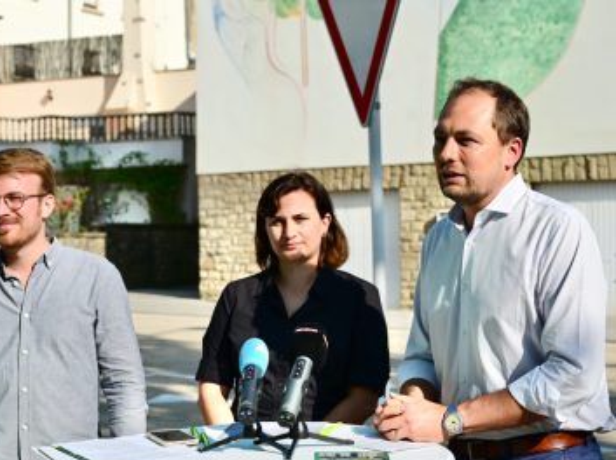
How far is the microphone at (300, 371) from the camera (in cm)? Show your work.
Edge pixels: (311, 326), (293, 424)
Physical size across the line of sight ≈ 27.0 cm
Apparent size = √((311 - 293)² + (424 - 326)²) = 100 px
Focal length ≈ 1330 px
Distance = focal length × physical size / apparent size = 1330 × 27.0 / 100 = 359.1 cm
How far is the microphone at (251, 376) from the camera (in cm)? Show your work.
Edge pixels: (253, 337), (252, 424)
Physical size across the line of sight ≈ 24.7 cm
Apparent size = √((253 - 252)² + (424 - 337)²) = 87 px
Distance = focal length × physical size / apparent size = 1330 × 24.7 / 87 = 377.6 cm
